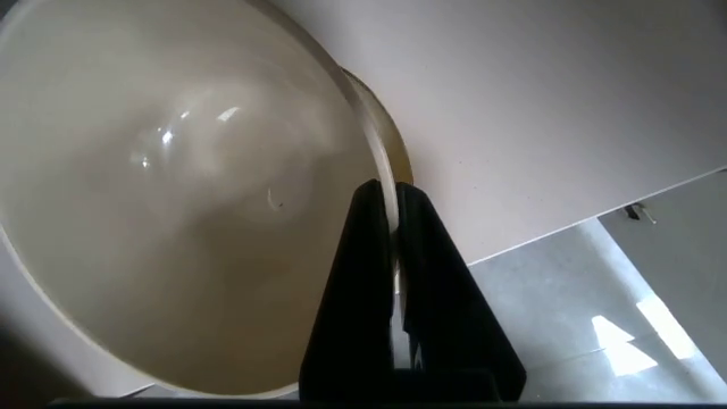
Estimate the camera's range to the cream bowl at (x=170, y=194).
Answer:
17.6 cm.
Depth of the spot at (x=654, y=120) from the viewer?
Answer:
16.5 cm.
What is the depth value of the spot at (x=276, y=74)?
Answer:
15.3 cm.
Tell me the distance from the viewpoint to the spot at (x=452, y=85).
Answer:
19.1 cm.
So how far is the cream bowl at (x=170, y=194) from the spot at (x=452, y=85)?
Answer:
14.9 cm.
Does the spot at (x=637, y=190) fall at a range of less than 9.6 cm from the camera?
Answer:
No.
